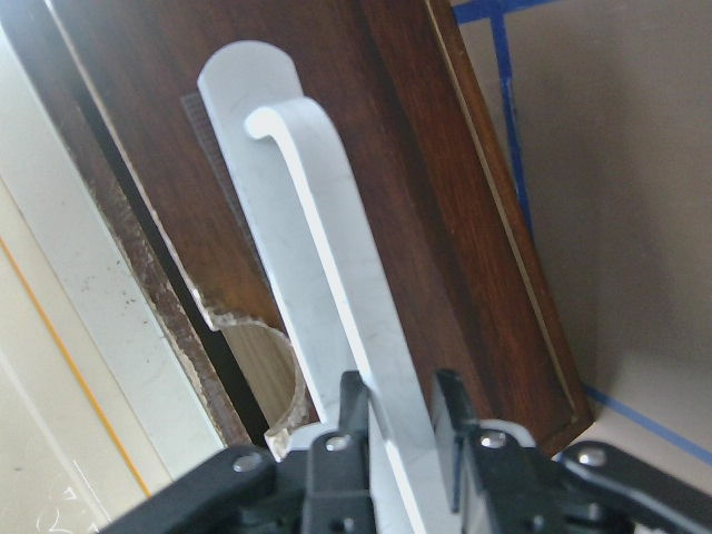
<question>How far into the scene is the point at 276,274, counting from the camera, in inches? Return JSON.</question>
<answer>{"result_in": 6.2}</answer>
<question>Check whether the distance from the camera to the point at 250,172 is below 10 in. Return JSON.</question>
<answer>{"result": true}</answer>
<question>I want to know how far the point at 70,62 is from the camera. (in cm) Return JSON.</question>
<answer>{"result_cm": 21.3}</answer>
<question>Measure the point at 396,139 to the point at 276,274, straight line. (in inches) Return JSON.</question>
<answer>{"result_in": 5.5}</answer>
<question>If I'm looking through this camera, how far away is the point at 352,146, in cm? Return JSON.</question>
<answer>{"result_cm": 26.3}</answer>
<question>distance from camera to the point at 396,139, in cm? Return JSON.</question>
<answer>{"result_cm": 27.2}</answer>
